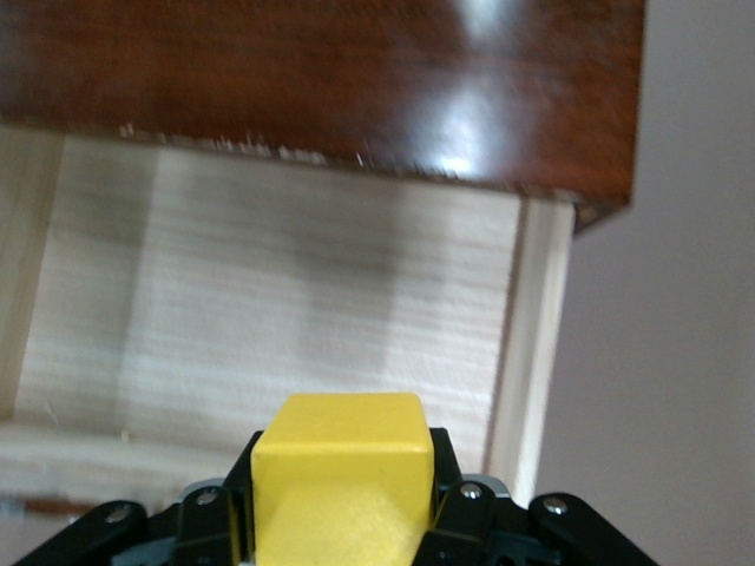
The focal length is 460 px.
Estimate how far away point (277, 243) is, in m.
0.286
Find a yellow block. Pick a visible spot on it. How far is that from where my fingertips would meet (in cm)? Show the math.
Where the fingertips would meet: pixel (350, 450), depth ~ 16.4 cm
Yellow block: pixel (342, 462), depth ~ 12.6 cm
Forward = object depth - fingertip depth = 12.6 - 16.4 = -3.8 cm
Right of the fingertips ~ 0.0 cm
Down from the fingertips ~ -1.1 cm
Total distance = sqrt(forward**2 + right**2 + down**2) = sqrt((-3.8)**2 + 0.0**2 + (-1.1)**2) = 4.0 cm
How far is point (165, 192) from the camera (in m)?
0.289
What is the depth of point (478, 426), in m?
0.276
